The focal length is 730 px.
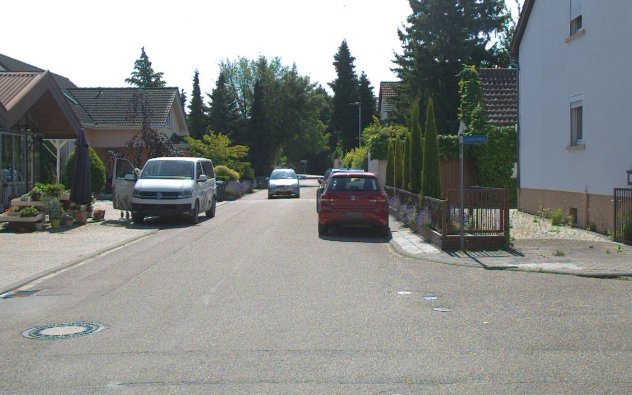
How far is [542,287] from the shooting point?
9.82 meters

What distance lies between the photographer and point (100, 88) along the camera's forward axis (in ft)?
156

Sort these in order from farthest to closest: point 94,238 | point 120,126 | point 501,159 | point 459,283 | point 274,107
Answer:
point 274,107
point 120,126
point 501,159
point 94,238
point 459,283

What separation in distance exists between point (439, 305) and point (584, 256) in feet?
17.4

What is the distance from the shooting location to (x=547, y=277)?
10.8 metres

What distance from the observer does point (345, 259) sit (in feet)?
42.7

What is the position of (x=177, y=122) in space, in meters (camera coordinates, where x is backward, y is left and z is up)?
(-50.69, 9.64, 4.94)

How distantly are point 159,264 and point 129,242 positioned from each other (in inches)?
169

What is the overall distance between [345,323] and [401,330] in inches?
22.6

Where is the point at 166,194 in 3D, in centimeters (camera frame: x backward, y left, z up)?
(-2127, 435, 9)

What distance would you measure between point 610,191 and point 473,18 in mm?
39867

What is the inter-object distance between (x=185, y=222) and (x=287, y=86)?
46.4 m

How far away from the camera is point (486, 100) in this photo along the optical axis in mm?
29821

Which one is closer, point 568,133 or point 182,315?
point 182,315

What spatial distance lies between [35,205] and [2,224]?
1.32m

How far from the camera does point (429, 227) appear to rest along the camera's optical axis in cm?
1593

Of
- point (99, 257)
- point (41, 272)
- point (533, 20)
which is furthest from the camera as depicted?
point (533, 20)

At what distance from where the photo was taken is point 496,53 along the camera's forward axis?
5228 centimetres

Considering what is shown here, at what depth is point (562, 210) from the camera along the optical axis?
1923cm

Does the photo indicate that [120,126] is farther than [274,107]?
No

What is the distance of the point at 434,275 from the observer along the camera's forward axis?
1096 cm

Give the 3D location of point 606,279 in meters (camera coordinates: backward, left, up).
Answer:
(-10.62, -4.25, -1.15)
